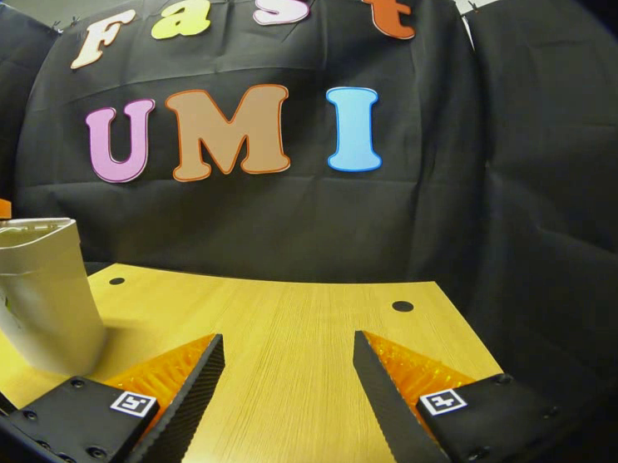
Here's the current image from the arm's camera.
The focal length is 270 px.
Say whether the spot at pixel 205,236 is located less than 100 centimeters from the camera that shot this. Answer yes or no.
yes
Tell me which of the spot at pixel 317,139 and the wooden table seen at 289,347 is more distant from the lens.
That would be the spot at pixel 317,139.
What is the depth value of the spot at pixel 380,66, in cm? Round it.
It's about 67 centimeters away.
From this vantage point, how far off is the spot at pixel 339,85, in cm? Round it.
I'd say 68 centimeters.
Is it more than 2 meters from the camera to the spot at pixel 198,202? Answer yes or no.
no
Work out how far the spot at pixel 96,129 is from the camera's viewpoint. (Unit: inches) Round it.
Looks like 26 inches.
